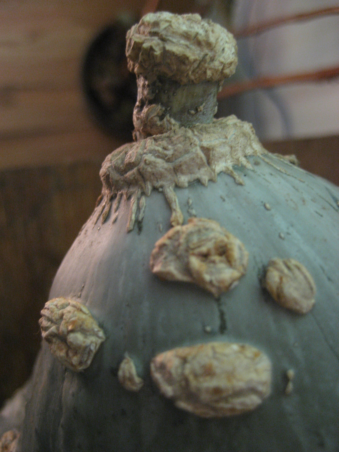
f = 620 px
Input: The thick corky stem at [177, 70] width? (in cm) Number only.
Output: 3.7
Input: Actual length of the small wart at [214, 378], please. (in cm) Number only.
Output: 3.7
Input: Length of the dried tan crust at [176, 162]? (in cm) Number only.
Output: 6.0
